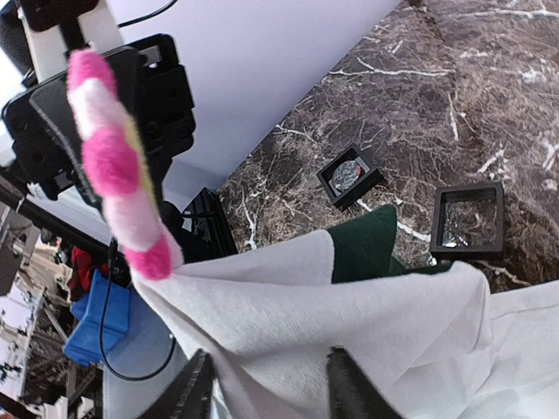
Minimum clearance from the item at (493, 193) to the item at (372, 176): 3.4 in
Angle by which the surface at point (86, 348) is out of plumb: 1°
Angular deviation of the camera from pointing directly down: 54°
